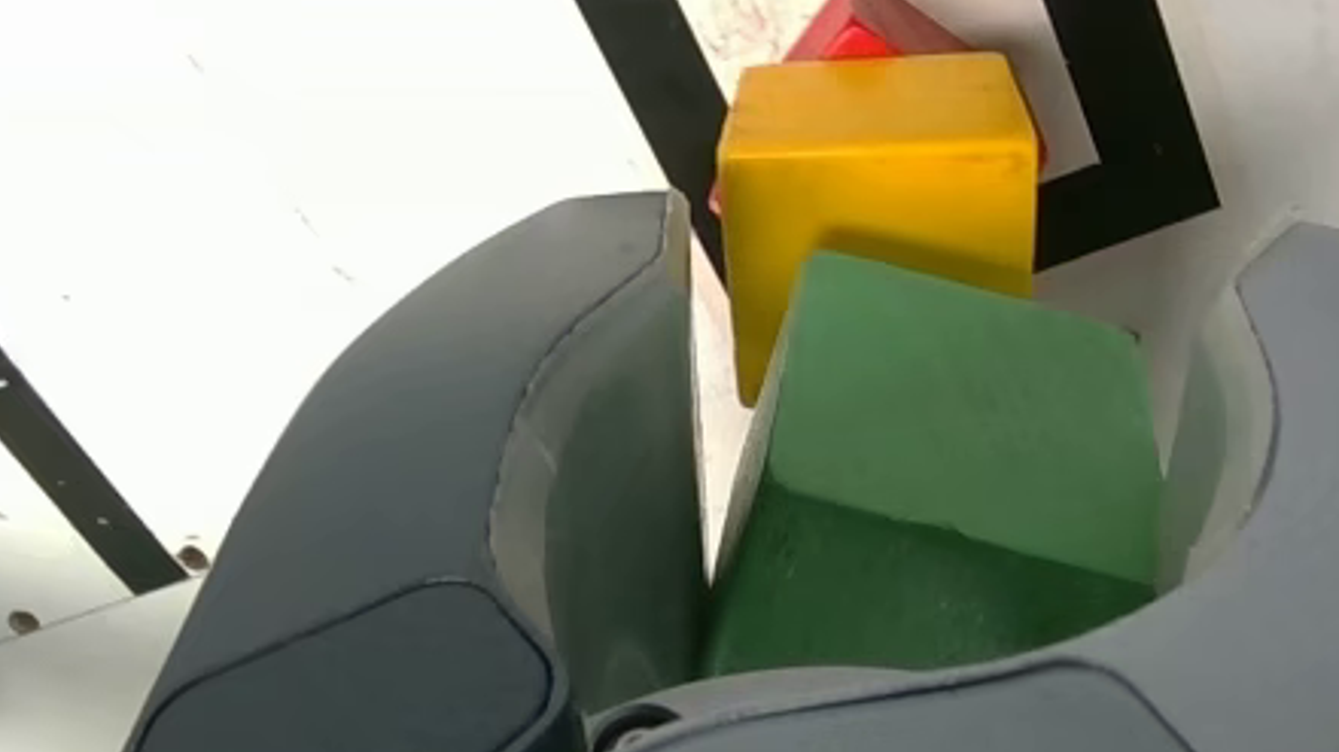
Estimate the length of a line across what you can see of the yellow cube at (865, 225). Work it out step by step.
Physical size ≈ 3.9 cm
Edges: (727, 237), (1036, 211)
Size in pixels = √((1036 - 727)² + (237 - 211)²) = 310 px
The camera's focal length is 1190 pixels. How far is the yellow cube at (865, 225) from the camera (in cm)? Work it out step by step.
Distance from the camera = focal length · physical size / size in pixels = 1190 · 3.9 / 310 = 15.0 cm
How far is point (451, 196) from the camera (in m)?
0.250
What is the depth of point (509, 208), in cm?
25.0
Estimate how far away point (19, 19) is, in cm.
24.4
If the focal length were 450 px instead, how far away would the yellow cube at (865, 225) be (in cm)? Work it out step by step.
Distance from the camera = focal length · physical size / size in pixels = 450 · 3.9 / 310 = 5.7 cm
